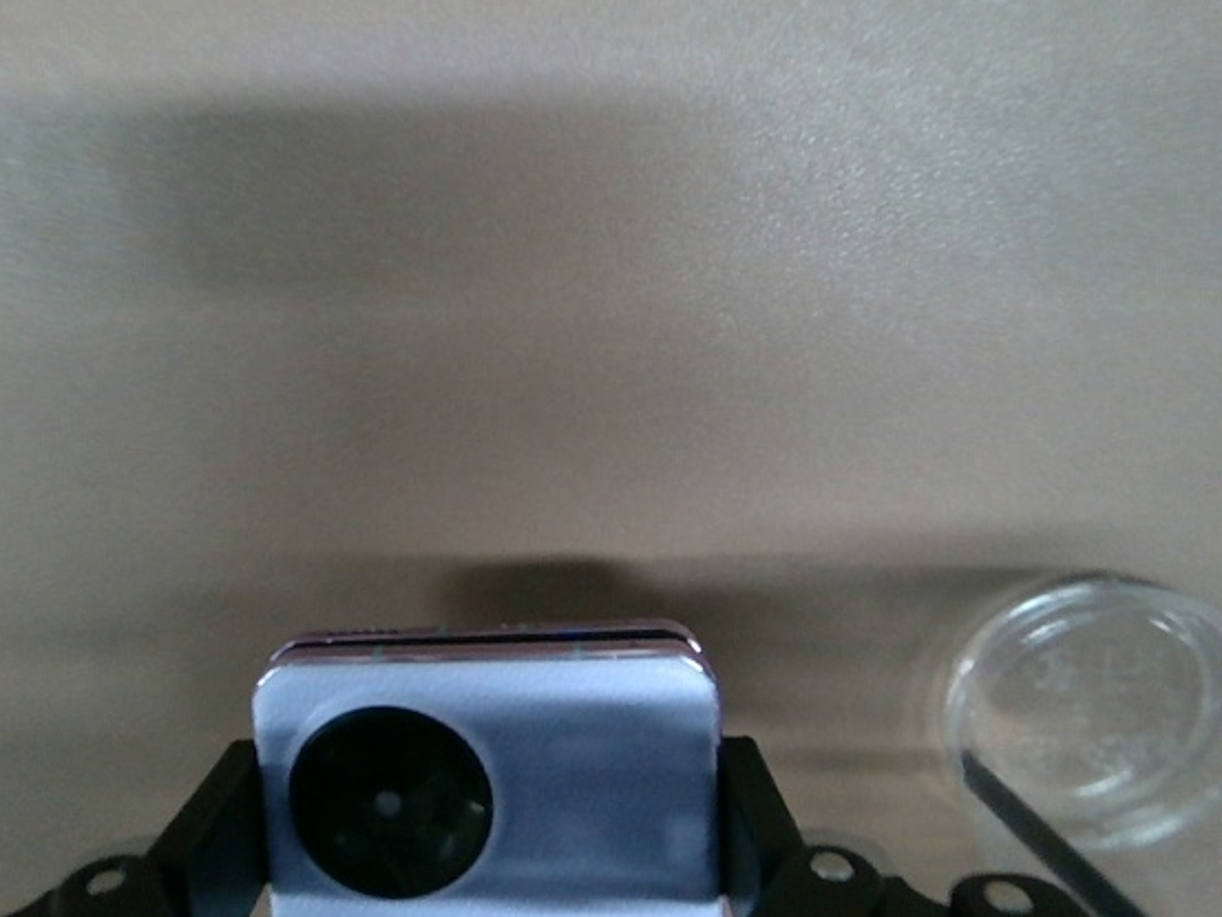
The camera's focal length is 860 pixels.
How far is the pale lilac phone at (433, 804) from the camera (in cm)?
14.0
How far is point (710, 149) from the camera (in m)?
0.151
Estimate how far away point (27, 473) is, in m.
0.177
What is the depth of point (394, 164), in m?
0.155
